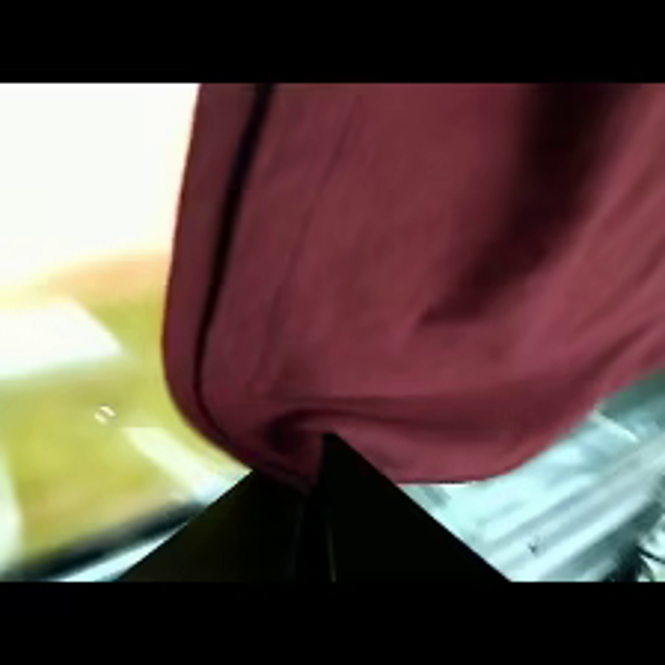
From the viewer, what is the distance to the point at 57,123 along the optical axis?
0.387 ft

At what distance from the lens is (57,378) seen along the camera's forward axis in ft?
0.524

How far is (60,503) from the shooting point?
0.192 metres

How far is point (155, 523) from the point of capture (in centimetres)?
22.4

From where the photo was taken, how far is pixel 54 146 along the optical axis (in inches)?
4.74

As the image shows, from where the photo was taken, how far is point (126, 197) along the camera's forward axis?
135mm

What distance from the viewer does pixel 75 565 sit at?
8.49 inches

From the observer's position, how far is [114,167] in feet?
0.425

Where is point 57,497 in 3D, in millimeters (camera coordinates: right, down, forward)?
(-67, 41, 189)

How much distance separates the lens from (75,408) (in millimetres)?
169
